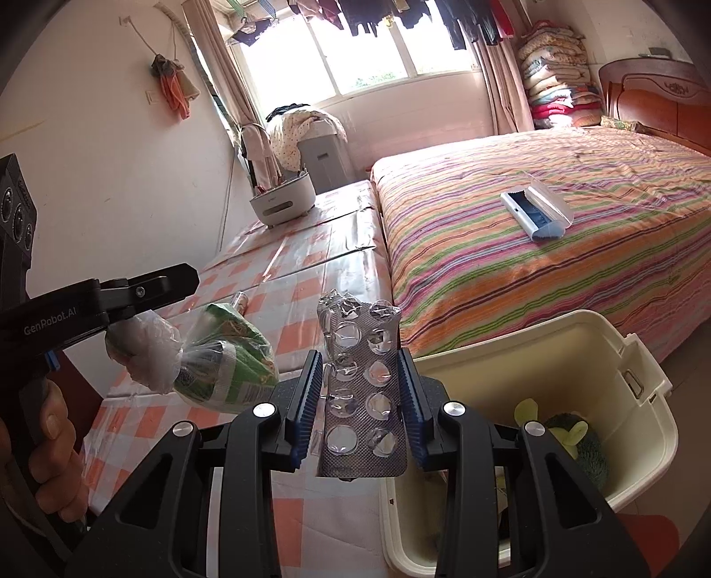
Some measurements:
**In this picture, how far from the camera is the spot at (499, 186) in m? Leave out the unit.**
0.48

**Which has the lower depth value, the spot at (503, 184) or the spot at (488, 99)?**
spot at (503, 184)

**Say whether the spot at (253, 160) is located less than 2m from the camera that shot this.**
Yes.

